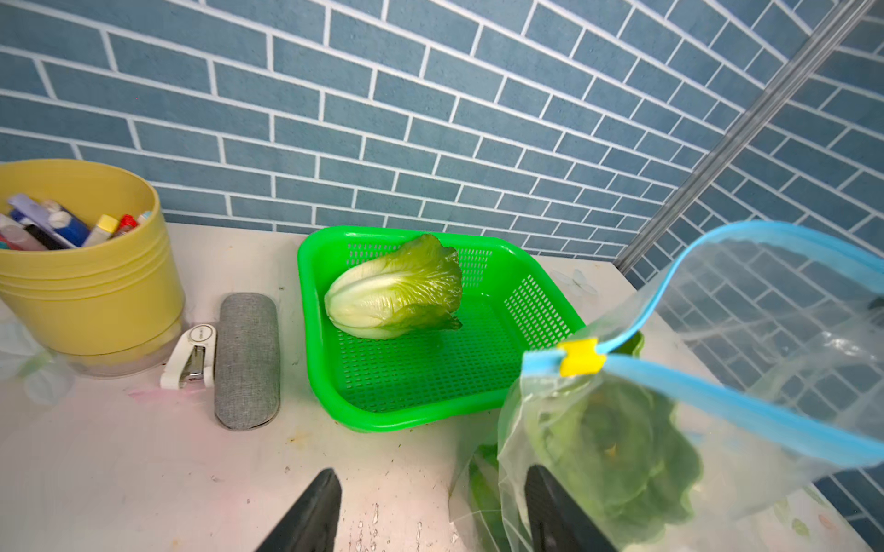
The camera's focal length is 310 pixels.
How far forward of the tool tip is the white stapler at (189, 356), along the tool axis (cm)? ~19.6 cm
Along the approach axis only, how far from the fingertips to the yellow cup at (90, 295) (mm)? ~145 mm
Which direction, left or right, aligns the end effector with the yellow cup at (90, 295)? left
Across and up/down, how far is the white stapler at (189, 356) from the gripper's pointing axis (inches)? left: 9.8 in; down: 4.2 in
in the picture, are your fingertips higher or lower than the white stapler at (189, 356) lower
